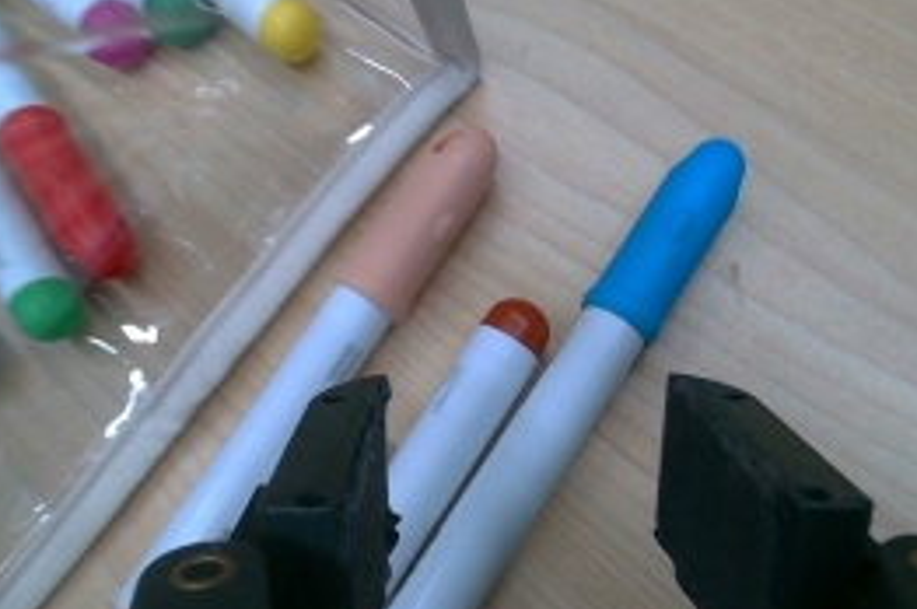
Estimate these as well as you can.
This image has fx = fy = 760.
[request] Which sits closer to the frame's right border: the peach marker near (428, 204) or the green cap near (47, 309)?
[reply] the peach marker
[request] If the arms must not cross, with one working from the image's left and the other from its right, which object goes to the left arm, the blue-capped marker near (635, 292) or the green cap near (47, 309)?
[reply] the green cap
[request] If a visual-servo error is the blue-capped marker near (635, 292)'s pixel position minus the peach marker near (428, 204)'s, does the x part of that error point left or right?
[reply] right
